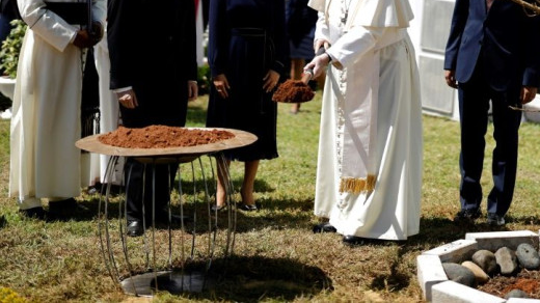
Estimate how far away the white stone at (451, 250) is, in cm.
572.7
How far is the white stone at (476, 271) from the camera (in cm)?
549.6
